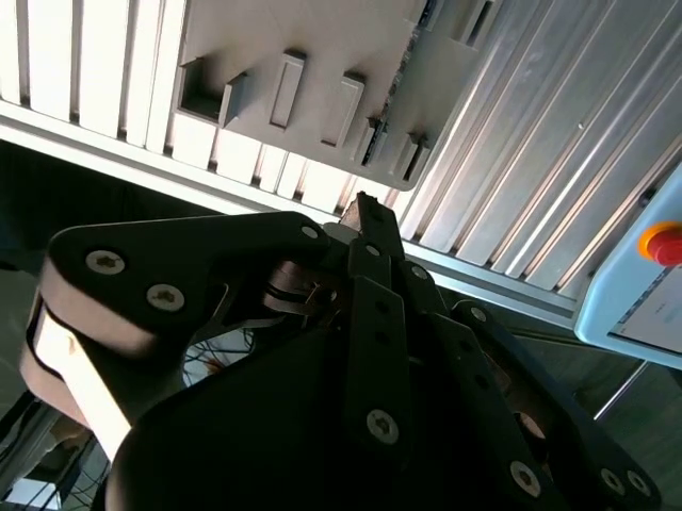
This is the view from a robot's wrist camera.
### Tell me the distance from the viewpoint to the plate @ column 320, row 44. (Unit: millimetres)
310 millimetres

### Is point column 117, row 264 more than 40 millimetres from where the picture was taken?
yes

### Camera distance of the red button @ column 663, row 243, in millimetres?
340 millimetres

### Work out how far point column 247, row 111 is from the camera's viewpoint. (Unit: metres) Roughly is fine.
0.34 metres

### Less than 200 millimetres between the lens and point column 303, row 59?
no

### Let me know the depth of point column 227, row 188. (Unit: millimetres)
385 millimetres

